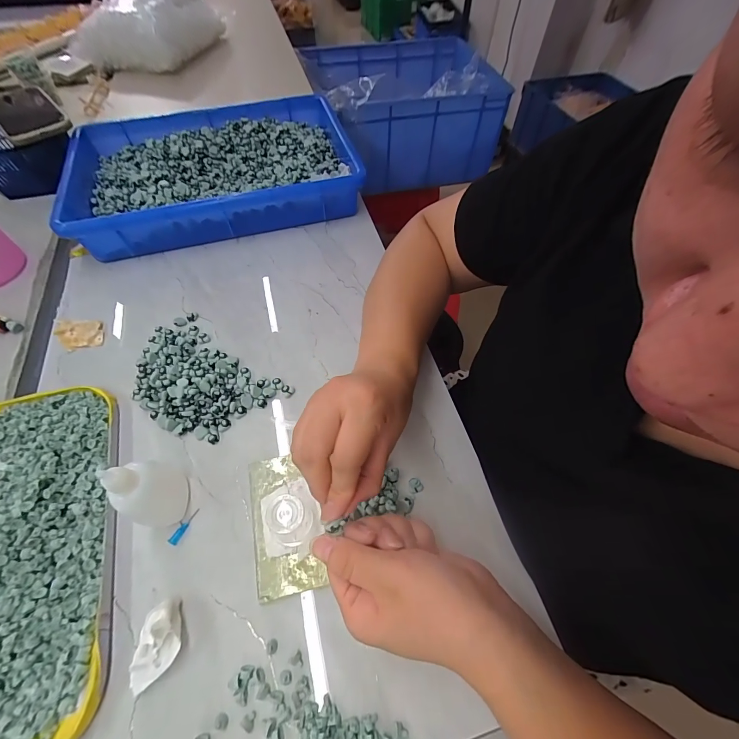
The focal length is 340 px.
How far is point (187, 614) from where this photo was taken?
0.252 meters

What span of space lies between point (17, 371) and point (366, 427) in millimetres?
397

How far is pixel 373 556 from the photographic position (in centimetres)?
19.8

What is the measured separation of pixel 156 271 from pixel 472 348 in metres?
0.666

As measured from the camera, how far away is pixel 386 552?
0.202 m

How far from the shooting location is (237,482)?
303 millimetres

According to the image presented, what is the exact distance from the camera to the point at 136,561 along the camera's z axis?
10.58 inches

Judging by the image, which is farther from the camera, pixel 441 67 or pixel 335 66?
pixel 441 67

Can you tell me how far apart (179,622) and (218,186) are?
0.520m

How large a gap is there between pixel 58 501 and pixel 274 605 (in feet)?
0.641

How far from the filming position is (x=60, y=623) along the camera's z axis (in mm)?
240

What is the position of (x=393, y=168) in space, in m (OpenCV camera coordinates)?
(0.067, -0.568, 0.971)

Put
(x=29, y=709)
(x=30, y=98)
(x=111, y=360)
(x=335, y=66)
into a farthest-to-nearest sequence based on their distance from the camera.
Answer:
(x=335, y=66)
(x=30, y=98)
(x=111, y=360)
(x=29, y=709)

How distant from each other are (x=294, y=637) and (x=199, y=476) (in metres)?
0.148

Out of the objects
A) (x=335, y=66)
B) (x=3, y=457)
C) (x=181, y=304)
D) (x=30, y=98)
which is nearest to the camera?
(x=3, y=457)

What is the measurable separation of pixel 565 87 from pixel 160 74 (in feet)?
5.509

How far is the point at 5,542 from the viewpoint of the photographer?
25.2 cm

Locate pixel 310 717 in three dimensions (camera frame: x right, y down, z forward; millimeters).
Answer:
(-38, 224, 221)

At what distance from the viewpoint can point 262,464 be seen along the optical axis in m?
0.305

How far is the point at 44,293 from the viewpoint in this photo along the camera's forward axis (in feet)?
1.353

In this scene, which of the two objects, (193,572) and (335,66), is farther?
(335,66)

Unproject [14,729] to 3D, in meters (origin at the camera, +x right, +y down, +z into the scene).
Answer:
(-0.223, 0.226, 0.215)

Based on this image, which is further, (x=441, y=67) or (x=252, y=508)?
(x=441, y=67)
